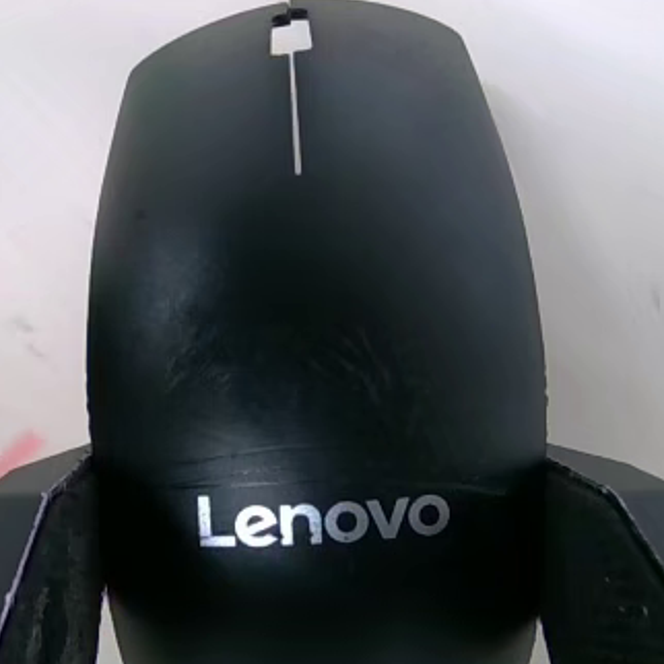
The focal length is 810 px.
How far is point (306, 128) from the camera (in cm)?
9.3
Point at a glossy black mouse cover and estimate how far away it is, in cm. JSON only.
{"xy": [320, 392], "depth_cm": 8.3}
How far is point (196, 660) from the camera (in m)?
0.086
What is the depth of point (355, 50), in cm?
10.1
